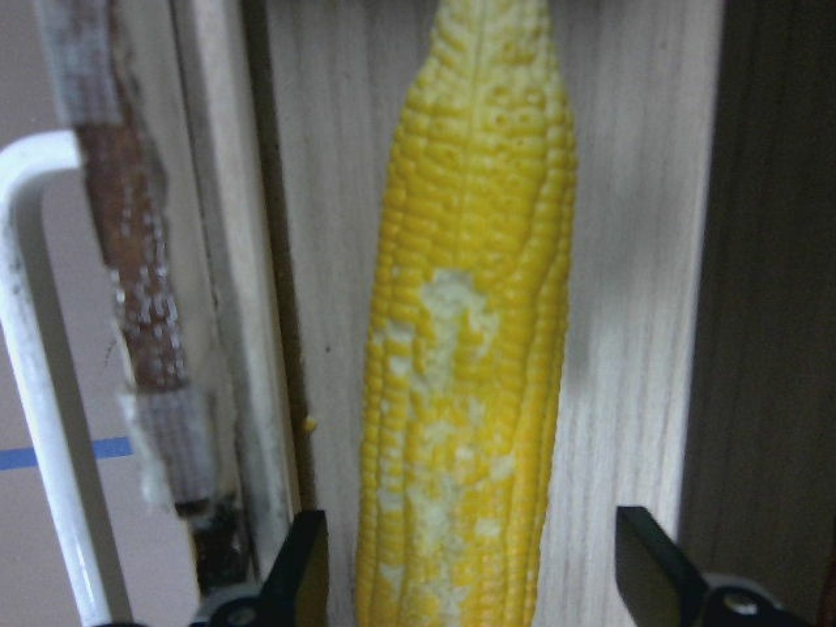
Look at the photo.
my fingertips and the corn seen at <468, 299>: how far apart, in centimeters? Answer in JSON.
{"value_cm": 6.8}
